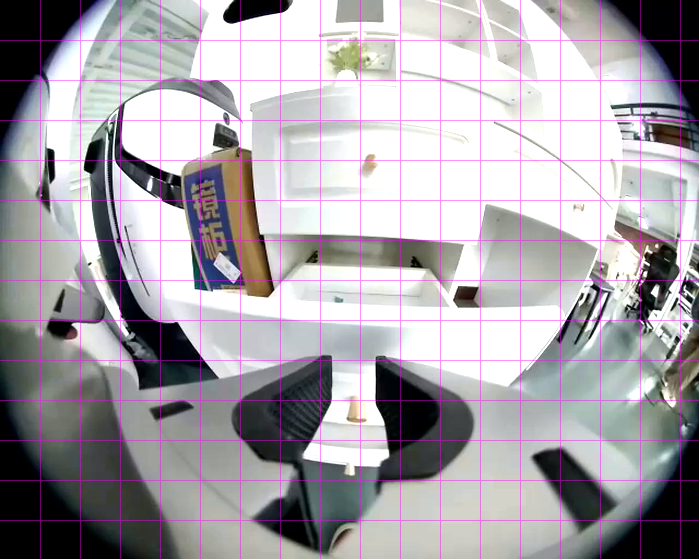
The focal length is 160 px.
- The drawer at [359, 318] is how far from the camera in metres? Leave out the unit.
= 0.102
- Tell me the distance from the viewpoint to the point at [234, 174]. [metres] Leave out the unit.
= 0.206
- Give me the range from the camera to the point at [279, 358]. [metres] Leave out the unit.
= 0.117
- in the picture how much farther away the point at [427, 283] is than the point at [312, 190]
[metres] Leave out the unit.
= 0.151
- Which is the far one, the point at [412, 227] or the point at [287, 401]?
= point at [412, 227]
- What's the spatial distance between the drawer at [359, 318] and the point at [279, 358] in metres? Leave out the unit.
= 0.076
